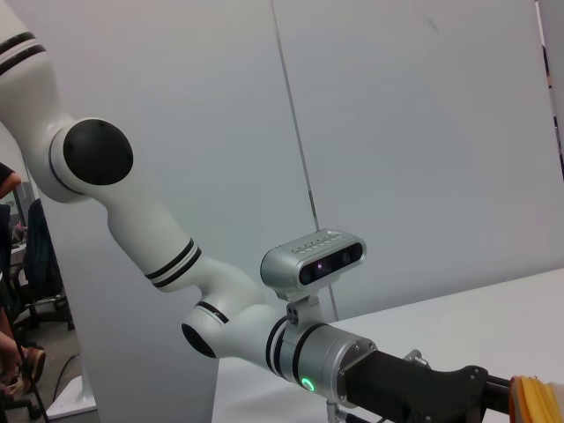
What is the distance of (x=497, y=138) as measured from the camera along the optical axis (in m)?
0.879

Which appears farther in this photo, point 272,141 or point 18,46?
point 272,141

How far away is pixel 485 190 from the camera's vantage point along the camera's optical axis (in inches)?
35.08

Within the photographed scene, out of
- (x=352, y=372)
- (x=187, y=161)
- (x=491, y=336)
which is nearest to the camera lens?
(x=352, y=372)

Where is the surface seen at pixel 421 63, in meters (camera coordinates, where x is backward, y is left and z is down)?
(-0.858, -0.213, -0.238)

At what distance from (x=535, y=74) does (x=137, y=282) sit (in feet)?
2.380

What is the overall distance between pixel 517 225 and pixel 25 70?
762mm

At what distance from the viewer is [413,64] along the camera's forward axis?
2.814ft

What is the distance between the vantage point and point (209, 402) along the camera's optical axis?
2.994ft

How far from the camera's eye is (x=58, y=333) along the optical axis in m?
2.988

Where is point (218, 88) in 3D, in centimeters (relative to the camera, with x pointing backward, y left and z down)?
(-85.2, 11.0, -19.8)

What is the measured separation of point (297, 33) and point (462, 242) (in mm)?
438

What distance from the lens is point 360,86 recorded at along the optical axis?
0.861 metres

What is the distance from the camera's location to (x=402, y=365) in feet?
1.470

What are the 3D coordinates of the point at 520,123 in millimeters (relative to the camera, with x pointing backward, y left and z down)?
(-876, -378, -145)

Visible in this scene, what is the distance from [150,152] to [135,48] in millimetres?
162

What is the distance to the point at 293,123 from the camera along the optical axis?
865mm

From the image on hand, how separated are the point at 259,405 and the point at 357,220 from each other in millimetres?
348

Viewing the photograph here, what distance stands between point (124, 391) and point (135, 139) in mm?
422

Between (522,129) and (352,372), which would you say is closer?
(352,372)

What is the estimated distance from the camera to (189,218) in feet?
2.896

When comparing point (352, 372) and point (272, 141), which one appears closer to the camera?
point (352, 372)

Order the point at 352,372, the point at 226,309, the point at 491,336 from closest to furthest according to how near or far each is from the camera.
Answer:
the point at 352,372
the point at 226,309
the point at 491,336
